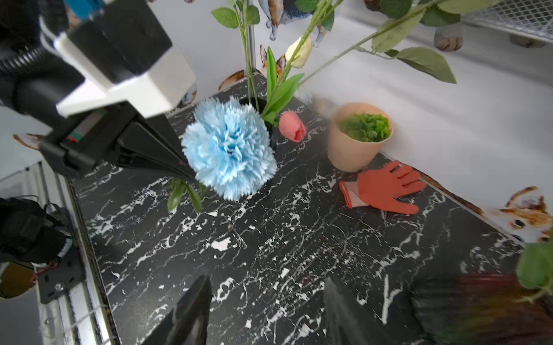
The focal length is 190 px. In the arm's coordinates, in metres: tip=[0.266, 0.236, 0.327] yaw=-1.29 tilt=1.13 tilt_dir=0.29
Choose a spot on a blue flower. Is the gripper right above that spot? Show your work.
Blue flower: pixel (228, 149)
Spot straight below the gripper: (274, 322)
Offset right in the image ≈ -0.025 m
Offset up in the image ≈ 0.069 m
Image right, in the arm's axes = (cos(yaw), sin(yaw)) = (cos(-1.29), sin(-1.29)) = (0.277, -0.961)
Image up, in the arm's axes = (-sin(yaw), cos(yaw)) = (0.961, 0.277)
Move = offset right · image right + offset up · image up = -0.025 · (0.277, -0.961) + 0.069 · (0.961, 0.277) = (0.059, 0.043) m
Target = tip + move = (0.266, 0.236) + (0.059, 0.043) = (0.325, 0.279) m
Length of the move = √(0.059² + 0.043²) = 0.073 m
Lined up (within 0.02 m)? 0.073 ≥ 0.02, so no
